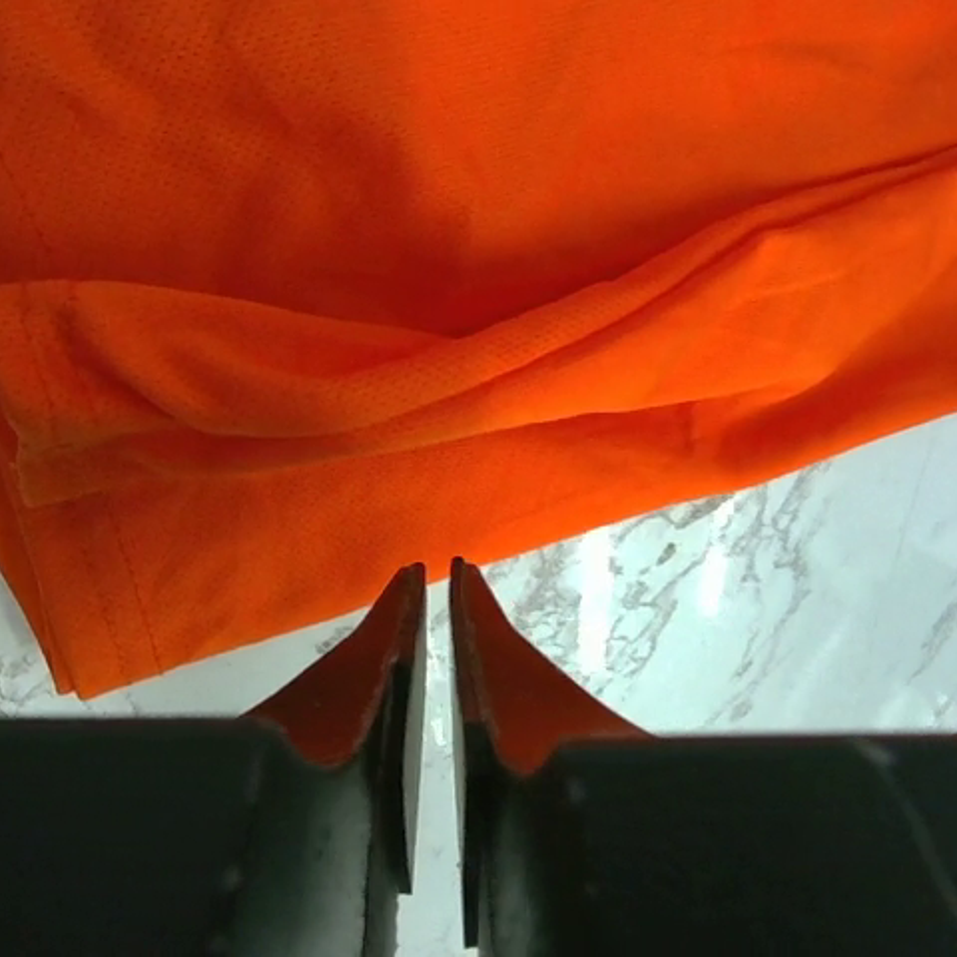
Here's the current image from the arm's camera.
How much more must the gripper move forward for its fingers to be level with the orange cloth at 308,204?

4.8 cm from the fingertips.

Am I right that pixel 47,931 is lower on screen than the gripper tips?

Yes.

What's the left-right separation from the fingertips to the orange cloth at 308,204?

Probably 2.3 cm to the left.

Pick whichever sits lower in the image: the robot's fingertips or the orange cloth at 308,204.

The robot's fingertips are lower in the image.

